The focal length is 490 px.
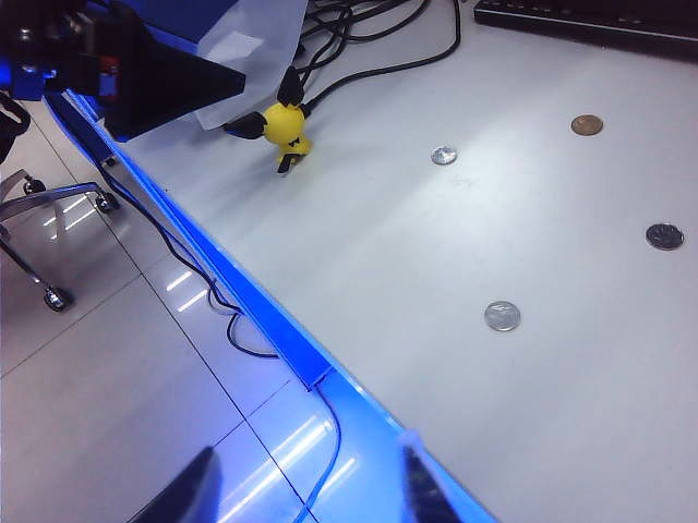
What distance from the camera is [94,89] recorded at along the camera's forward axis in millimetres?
228

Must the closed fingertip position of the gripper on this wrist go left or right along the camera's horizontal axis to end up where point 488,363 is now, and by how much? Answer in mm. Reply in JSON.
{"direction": "right", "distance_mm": 79}

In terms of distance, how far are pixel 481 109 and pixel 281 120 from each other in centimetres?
15.2

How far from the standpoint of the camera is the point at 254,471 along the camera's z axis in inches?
42.96

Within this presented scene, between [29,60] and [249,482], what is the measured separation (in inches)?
40.30

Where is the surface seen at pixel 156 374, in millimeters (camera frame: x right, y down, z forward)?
(-520, 300, 1304)

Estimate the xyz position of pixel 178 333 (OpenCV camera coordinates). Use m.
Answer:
(-0.487, 0.204, 1.368)

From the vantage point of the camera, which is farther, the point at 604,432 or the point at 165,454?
the point at 165,454

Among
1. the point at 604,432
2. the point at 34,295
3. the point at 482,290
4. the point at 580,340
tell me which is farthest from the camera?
the point at 34,295

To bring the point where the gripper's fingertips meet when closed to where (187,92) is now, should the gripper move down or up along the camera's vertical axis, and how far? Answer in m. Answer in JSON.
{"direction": "up", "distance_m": 0.129}

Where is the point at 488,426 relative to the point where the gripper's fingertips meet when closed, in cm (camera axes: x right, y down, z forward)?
(7.4, 4.5, 14.8)

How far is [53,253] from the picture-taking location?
5.612 feet

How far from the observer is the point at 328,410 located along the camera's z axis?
1.13m

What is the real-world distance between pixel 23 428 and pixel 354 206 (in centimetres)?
137.5

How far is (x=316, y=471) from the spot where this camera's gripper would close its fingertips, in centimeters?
105.3

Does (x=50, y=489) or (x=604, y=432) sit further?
(x=50, y=489)

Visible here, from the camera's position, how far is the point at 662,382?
0.775 ft

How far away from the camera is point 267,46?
1.535 ft

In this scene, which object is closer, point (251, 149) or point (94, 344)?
point (251, 149)

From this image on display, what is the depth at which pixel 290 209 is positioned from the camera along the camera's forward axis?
36.7cm

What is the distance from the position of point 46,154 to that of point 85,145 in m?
1.73

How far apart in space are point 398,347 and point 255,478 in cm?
93.8

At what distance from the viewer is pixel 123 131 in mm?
250

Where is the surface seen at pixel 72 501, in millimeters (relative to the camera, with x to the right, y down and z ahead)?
(-654, 560, 1148)

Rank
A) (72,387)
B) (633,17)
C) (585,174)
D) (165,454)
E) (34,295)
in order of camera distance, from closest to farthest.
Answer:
(585,174)
(633,17)
(165,454)
(72,387)
(34,295)

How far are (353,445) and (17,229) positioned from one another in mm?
1554

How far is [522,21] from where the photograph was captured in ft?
1.38
